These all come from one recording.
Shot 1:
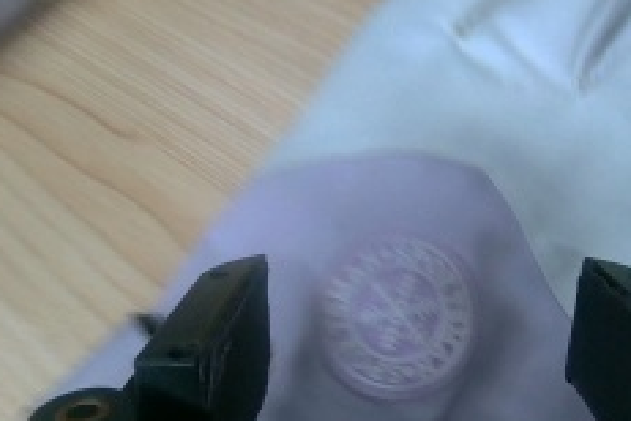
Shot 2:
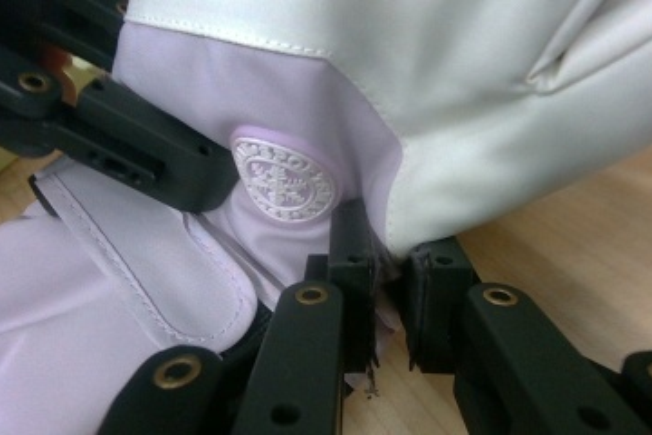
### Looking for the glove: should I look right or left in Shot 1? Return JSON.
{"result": "right"}

